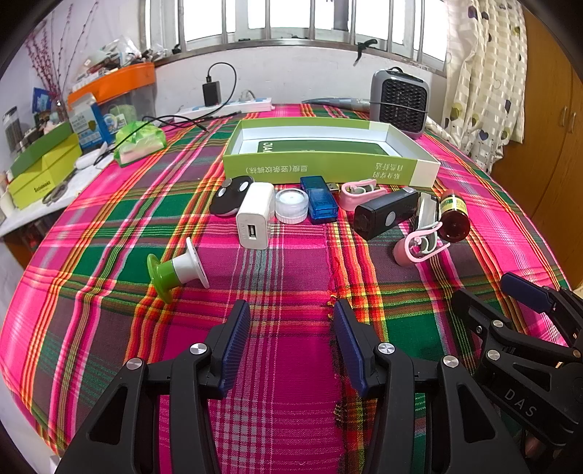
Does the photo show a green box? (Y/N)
Y.
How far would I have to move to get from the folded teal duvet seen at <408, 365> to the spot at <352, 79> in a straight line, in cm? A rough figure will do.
Not visible.
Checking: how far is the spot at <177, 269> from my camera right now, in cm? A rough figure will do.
12 centimetres.
